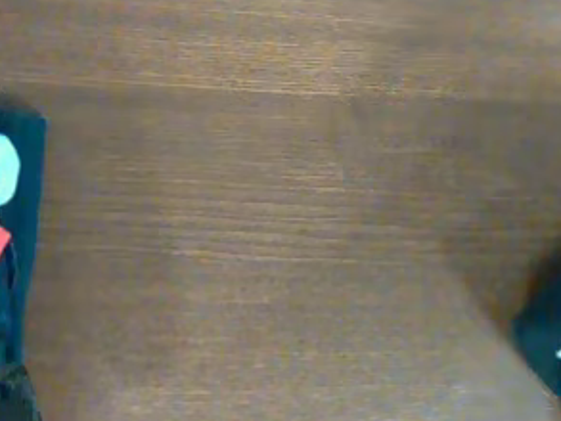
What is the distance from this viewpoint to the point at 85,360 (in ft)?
1.195

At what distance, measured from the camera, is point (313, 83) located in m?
0.387

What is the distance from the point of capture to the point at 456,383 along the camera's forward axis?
0.365 meters

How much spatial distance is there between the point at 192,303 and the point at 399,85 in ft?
0.603

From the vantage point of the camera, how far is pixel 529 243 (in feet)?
1.235

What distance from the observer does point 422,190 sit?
0.380m

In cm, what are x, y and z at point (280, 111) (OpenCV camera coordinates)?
(0.1, -6.1, 38.5)

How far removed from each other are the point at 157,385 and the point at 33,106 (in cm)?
17.9

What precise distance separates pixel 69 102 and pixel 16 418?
1.031ft

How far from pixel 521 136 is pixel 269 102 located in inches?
6.41

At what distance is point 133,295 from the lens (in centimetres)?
36.9

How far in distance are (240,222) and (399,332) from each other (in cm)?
11.4

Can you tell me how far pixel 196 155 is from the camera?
1.248 feet

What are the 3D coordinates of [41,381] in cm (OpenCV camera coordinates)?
(-13.0, 9.4, 36.2)

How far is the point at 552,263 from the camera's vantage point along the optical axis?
0.375 m

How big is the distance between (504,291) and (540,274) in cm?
2.6

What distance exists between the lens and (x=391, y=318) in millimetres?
370

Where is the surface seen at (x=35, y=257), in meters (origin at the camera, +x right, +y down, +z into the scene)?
(-0.138, 0.026, 0.371)
